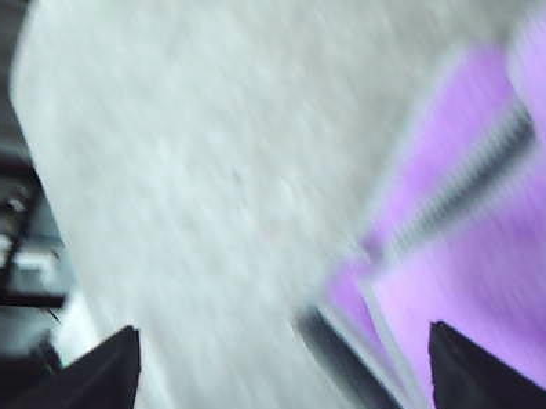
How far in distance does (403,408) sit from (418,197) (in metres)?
0.06

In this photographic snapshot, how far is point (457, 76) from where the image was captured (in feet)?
0.62

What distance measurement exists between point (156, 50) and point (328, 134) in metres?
0.18

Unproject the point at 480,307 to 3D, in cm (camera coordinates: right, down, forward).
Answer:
(5.4, 2.7, 16.2)

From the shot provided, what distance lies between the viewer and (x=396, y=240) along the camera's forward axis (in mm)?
190

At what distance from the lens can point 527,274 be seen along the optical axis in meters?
0.16

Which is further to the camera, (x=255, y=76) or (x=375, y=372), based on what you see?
(x=255, y=76)

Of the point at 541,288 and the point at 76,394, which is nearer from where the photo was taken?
the point at 76,394

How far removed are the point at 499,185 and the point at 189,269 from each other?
18.2 cm

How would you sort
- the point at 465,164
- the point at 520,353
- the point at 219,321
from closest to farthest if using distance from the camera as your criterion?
the point at 520,353
the point at 465,164
the point at 219,321

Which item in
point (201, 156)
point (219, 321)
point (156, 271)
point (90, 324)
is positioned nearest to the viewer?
point (219, 321)

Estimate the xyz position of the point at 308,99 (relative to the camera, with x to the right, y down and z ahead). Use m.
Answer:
(0.015, -0.043, 0.256)

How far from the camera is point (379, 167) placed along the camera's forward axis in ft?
0.71

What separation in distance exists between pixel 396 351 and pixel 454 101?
7.6 cm

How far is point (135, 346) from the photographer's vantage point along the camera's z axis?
12.1 centimetres

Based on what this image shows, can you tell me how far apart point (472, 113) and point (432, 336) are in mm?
81

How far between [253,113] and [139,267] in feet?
0.41

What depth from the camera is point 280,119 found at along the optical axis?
0.887 ft

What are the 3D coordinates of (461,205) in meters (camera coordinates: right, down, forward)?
(0.052, 0.000, 0.173)

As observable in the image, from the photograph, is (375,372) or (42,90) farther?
(42,90)

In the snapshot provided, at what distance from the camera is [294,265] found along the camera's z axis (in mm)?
247

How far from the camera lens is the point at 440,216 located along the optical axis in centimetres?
17.8

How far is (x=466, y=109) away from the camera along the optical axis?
0.18 metres
